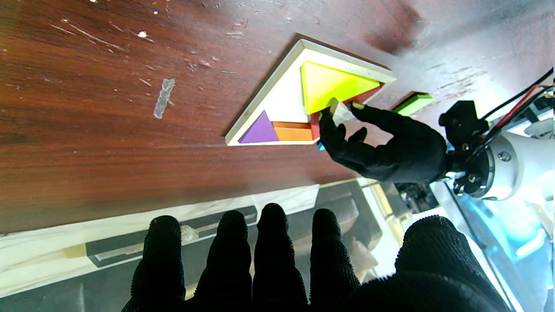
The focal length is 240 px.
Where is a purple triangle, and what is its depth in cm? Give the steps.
Location: (261, 133)
Edge pixels: (239, 140), (272, 125)
Size in pixels = sqrt((272 - 239)^2 + (140 - 125)^2) = 36 px
True size ≈ 4.7 cm
Distance = focal length * true size / size in pixels = 240 * 4.7 / 36 = 31.3 cm
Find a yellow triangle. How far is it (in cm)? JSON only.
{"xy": [328, 82], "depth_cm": 25.8}
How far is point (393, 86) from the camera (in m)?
0.326
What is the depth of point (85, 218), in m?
0.419
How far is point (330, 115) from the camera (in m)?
0.297
